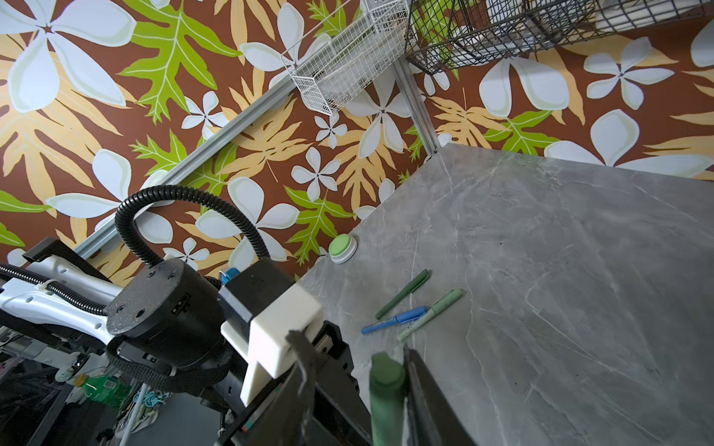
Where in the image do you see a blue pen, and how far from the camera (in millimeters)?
(394,320), 478 millimeters

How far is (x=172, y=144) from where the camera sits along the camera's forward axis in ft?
1.897

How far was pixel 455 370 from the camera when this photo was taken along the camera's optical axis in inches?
14.75

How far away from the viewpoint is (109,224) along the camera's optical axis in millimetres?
553

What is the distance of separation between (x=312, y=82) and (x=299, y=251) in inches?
18.03

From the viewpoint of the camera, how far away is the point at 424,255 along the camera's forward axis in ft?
1.824

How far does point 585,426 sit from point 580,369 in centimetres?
5.7

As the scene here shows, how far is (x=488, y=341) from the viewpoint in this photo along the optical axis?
1.232 ft

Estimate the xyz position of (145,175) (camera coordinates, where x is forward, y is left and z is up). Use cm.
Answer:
(57.5, 48.5, 10.0)

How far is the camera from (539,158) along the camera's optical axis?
557 millimetres

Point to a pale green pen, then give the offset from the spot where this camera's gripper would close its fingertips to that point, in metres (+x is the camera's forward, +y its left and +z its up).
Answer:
(433, 312), offset (0.351, -0.137, -0.101)

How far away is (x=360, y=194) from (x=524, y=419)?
637 millimetres

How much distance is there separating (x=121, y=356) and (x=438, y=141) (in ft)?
2.850

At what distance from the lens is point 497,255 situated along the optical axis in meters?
0.460

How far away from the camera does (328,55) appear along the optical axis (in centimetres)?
62.9

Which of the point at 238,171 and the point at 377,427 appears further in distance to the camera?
the point at 238,171

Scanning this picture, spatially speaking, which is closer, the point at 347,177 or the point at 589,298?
the point at 589,298

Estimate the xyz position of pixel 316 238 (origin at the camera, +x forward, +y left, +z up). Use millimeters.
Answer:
(812, 128, -52)

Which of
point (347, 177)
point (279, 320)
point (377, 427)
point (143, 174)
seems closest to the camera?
point (377, 427)
